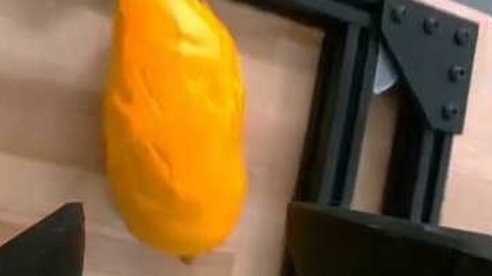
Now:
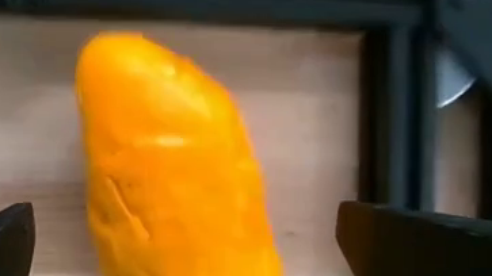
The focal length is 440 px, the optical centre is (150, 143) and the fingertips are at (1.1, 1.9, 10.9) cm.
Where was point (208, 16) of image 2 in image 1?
out of view
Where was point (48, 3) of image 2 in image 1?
out of view
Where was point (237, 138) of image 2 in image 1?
[234, 64]
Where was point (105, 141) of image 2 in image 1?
[138, 39]
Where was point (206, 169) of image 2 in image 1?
[212, 76]
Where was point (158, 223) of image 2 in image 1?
[170, 106]
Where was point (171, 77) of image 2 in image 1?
[194, 7]
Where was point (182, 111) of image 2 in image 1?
[200, 32]
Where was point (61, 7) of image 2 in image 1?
out of view
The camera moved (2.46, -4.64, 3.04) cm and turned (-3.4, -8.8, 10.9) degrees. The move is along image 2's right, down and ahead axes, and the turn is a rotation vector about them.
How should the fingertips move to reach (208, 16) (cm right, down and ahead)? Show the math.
In image 1: out of view, so can't triangulate
Depth ≈ 15.9 cm
Right of the camera = (x − centre x) × depth ÷ focal length = (208 − 150) × 15.9 ÷ 440 = 2.1 cm
Down from the camera = (y − centre y) × depth ÷ focal length = (16 − 143) × 15.9 ÷ 440 = -4.6 cm
From the fingertips = (right, down, depth) − fingertips = (2.1, -4.6, 15.9) − (1.1, 1.9, 10.9) = (1.0, -6.5, 5.0) cm
Between the fingers? no
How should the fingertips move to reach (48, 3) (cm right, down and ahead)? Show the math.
In image 1: out of view, so can't triangulate
Depth ≈ 14.5 cm
Right of the camera = (x − centre x) × depth ÷ focal length = (48 − 150) × 14.5 ÷ 440 = -3.4 cm
Down from the camera = (y − centre y) × depth ÷ focal length = (3 − 143) × 14.5 ÷ 440 = -4.6 cm
From the fingertips = (right, down, depth) − fingertips = (-3.4, -4.6, 14.5) − (1.1, 1.9, 10.9) = (-4.5, -6.5, 3.6) cm
Between the fingers? no
